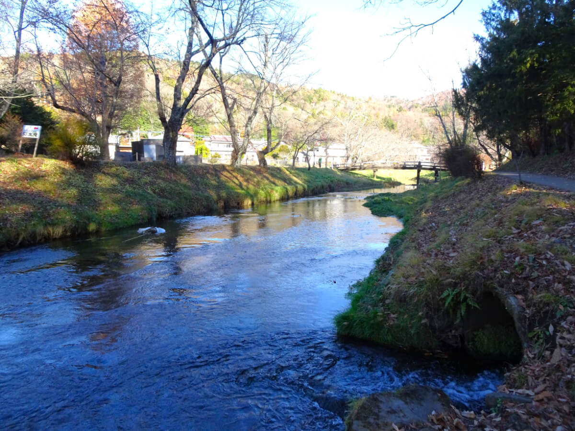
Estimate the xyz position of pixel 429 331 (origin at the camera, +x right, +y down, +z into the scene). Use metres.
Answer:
(2.19, 1.79, 6.50)

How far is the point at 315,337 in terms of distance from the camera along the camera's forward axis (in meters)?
7.06

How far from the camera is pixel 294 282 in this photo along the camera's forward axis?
1023cm

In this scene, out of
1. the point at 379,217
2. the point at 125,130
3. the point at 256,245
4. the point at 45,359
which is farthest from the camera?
the point at 125,130

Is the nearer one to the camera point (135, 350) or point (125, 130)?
point (135, 350)

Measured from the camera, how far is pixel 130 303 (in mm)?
8633

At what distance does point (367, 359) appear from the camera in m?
6.27

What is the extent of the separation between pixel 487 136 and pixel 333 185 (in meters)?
18.8

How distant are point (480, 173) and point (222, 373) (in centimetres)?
1851

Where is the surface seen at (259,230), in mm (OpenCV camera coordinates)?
(-1196, 623, 17906)

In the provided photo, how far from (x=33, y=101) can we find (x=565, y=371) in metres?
29.2

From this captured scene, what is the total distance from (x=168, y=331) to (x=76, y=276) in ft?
15.0

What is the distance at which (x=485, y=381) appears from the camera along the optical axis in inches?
219

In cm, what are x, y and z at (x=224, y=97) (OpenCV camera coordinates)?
(-460, -865, 3088)

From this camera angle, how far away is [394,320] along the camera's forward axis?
6.79m

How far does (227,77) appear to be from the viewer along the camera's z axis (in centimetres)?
3153

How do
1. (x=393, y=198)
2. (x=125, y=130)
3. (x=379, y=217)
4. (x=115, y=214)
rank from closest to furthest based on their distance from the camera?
(x=115, y=214) < (x=379, y=217) < (x=393, y=198) < (x=125, y=130)

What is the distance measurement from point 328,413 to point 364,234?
12.4m

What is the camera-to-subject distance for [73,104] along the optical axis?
85.5 feet

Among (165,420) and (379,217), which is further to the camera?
(379,217)

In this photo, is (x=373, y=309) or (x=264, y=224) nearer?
(x=373, y=309)

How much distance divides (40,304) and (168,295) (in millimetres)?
2493

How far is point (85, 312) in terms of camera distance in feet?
26.4
